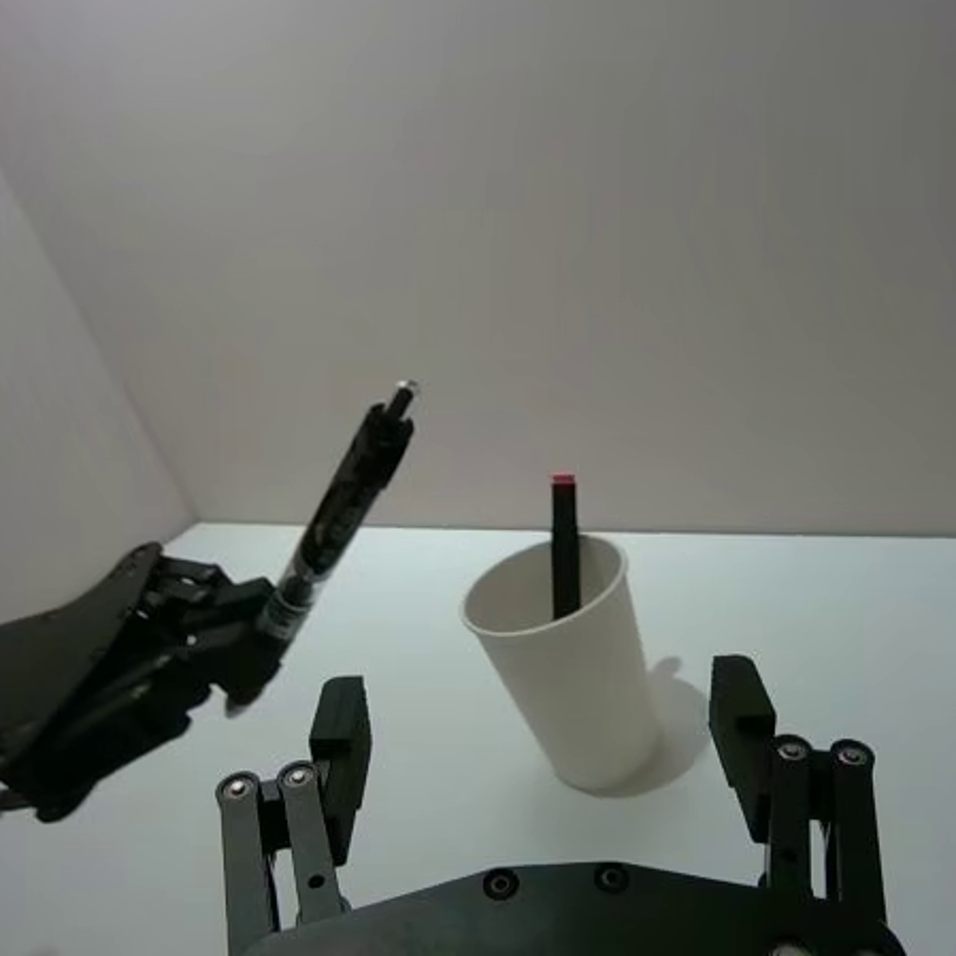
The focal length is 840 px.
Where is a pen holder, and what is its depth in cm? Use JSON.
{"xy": [573, 673], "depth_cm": 40.8}
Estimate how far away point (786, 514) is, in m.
0.60
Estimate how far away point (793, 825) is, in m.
0.14
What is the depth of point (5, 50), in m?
0.80
